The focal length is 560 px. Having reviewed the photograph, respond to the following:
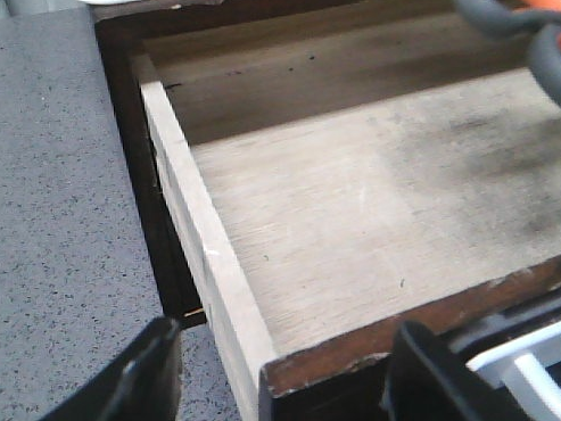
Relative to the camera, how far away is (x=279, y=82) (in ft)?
1.033

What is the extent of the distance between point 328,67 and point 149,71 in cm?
11.8

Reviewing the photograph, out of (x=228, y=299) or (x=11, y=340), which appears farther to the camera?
(x=11, y=340)

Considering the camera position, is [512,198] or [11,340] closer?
[512,198]

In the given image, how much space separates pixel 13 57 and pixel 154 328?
0.608 m

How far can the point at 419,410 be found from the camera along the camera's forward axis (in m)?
0.096

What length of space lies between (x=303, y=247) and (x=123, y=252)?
193mm

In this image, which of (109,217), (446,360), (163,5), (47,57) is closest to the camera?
(446,360)

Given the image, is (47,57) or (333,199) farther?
(47,57)

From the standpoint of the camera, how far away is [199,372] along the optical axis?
343 millimetres

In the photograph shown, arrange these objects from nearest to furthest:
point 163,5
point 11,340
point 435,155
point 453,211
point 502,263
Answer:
point 163,5, point 502,263, point 453,211, point 435,155, point 11,340

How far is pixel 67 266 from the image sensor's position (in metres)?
0.403

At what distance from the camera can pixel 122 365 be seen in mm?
90

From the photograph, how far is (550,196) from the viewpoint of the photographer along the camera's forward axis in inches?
11.18

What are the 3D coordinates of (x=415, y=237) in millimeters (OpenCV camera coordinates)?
(65, 13, 270)

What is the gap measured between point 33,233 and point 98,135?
12.3 centimetres

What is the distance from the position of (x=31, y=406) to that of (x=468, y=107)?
0.308 m

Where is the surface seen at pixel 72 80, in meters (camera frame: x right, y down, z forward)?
(-0.215, -0.134, 0.582)

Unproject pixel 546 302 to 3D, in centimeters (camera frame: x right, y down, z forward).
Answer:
(7.7, 2.6, 16.3)

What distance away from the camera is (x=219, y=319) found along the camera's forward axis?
0.195m

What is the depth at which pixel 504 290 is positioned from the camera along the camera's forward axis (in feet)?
0.515

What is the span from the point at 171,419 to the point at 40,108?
1.657 ft

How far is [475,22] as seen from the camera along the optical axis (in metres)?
0.213
